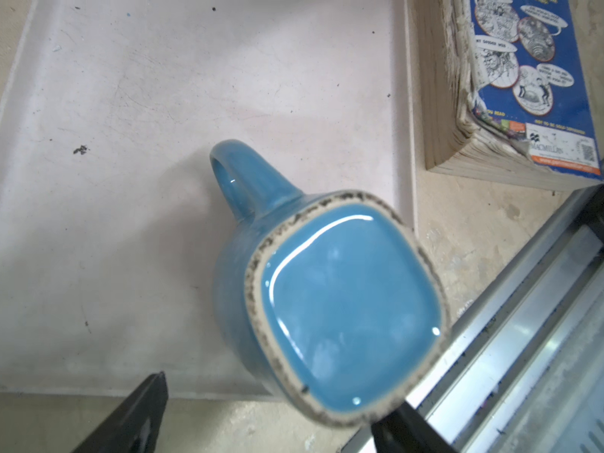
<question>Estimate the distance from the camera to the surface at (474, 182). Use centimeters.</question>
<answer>Around 22.5 centimeters</answer>
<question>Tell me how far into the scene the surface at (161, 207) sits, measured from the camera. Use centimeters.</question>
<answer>Around 15.1 centimeters</answer>
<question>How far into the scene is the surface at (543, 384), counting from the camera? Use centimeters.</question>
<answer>Around 20.9 centimeters</answer>
